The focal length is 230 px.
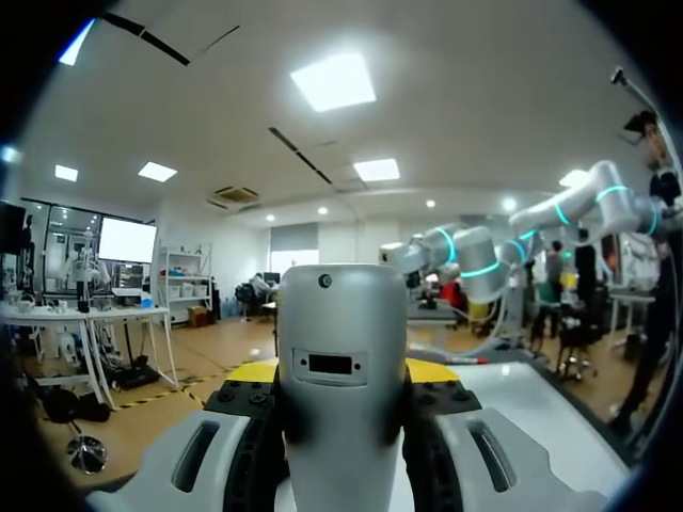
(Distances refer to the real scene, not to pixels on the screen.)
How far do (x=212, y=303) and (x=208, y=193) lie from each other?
2.340m

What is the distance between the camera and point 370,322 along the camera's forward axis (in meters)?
0.073

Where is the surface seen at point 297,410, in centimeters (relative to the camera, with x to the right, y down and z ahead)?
(-1.9, 5.5, 7.1)

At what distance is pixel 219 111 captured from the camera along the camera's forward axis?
163.3cm

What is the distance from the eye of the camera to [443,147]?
246.0 centimetres

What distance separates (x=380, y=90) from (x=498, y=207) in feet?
12.365

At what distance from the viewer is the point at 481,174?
9.674 feet

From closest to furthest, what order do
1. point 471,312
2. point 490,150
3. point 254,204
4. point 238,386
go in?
point 238,386 < point 490,150 < point 471,312 < point 254,204

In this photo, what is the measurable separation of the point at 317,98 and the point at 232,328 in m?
3.976

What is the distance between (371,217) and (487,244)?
15.483ft

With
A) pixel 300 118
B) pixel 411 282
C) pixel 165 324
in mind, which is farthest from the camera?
pixel 300 118

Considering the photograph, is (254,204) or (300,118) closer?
(300,118)

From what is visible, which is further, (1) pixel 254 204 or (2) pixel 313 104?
(1) pixel 254 204

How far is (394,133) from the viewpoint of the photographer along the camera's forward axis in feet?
7.498

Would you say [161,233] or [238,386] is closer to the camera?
[238,386]

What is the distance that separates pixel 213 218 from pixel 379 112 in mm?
4297

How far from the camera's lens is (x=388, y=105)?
180.1 cm

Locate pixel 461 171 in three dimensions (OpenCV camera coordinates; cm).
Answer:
(178.4, -144.6, 298.5)

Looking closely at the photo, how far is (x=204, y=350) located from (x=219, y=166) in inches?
103.06

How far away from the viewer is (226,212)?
15.207 ft

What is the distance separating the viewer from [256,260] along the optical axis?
5.543 metres

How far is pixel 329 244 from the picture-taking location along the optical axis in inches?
207.42

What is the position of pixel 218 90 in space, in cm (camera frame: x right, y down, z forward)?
(-117.0, -158.5, 134.1)
